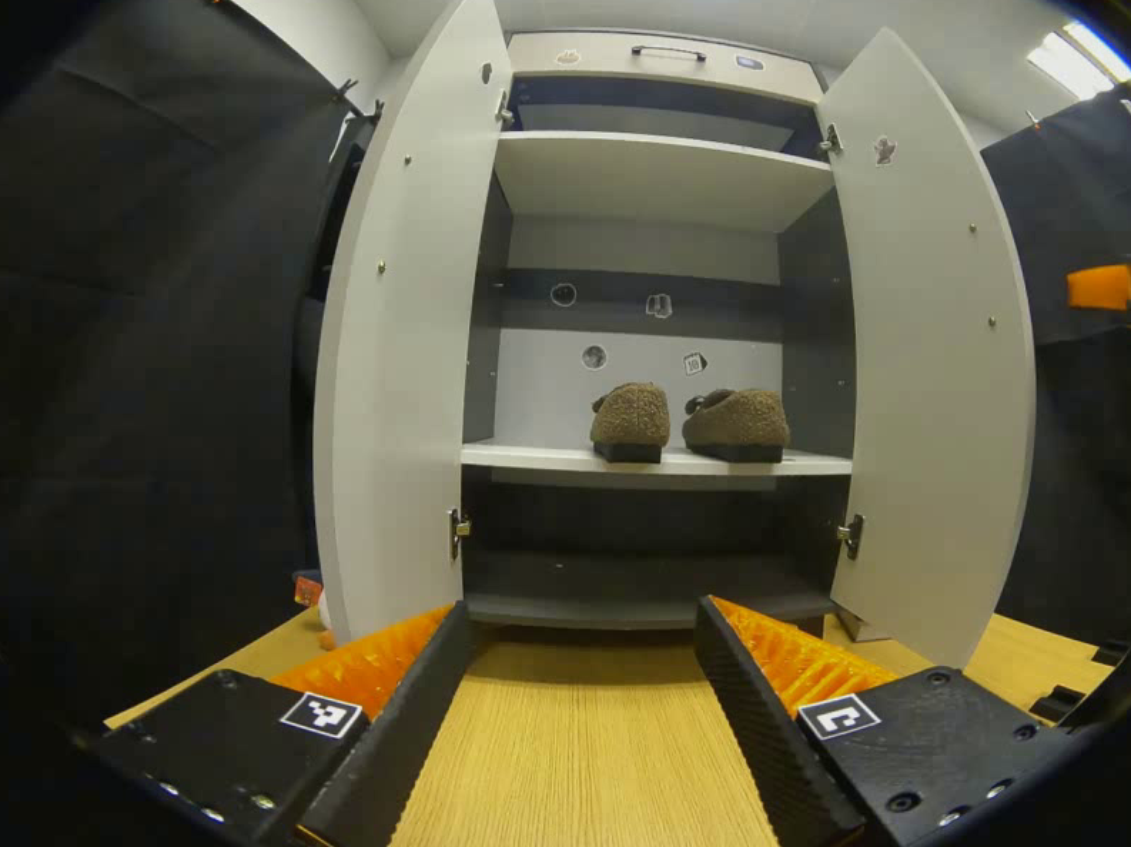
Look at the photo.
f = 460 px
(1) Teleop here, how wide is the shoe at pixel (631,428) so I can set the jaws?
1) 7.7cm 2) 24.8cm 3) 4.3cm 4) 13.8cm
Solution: 1
